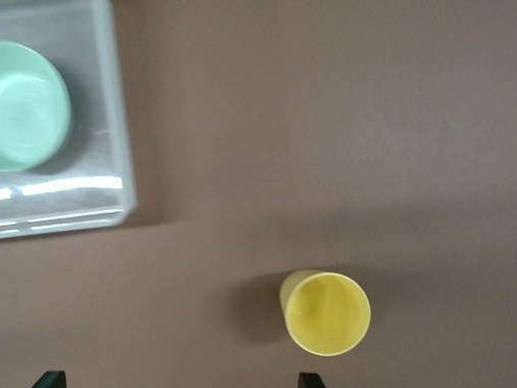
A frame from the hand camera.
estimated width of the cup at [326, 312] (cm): 7.7
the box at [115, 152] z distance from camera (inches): 16.2
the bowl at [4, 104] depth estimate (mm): 406
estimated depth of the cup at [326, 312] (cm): 39.8
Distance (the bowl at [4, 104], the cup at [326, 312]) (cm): 39.6
